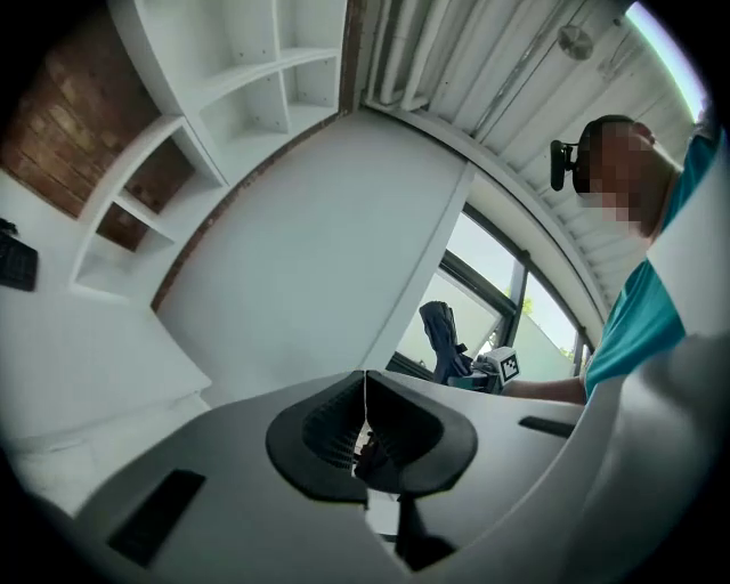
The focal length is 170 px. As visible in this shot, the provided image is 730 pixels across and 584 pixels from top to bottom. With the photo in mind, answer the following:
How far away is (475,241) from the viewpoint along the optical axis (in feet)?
4.324

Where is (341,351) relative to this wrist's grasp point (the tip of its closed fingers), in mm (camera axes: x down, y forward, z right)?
(206, 580, -97)

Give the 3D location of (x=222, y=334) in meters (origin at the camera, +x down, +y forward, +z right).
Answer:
(0.201, 0.629, -0.621)

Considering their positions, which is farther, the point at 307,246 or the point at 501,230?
the point at 501,230

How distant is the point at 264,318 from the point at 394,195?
0.912 m

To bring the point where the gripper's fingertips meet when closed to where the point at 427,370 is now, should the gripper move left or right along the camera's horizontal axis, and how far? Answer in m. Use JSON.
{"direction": "right", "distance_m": 0.393}

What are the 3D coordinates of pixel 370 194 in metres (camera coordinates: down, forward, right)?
(-0.520, 0.868, 0.039)

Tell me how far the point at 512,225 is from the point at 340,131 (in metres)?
1.621

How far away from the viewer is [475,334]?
120.0 centimetres

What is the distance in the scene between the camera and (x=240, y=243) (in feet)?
2.353

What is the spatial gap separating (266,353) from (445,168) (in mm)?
1568

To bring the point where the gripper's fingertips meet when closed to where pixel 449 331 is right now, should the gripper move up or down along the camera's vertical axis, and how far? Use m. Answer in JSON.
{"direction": "down", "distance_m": 0.043}

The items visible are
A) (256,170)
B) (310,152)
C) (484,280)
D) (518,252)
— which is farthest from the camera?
(518,252)

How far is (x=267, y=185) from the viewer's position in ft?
2.620

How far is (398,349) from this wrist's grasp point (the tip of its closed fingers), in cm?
107.6

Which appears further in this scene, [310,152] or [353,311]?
[310,152]

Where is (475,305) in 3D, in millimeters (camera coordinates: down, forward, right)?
(124, 1239, 899)

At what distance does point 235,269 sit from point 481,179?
5.780 ft

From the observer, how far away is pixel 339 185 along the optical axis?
855 millimetres

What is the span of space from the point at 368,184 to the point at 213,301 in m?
1.000

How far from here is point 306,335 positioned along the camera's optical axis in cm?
68.4

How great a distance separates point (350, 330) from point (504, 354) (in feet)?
1.798

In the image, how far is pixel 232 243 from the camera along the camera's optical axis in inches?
27.99

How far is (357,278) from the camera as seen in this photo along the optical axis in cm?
76.3

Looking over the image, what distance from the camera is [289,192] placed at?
80.6cm

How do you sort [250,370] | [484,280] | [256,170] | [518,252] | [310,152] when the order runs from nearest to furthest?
[250,370] < [256,170] < [310,152] < [484,280] < [518,252]
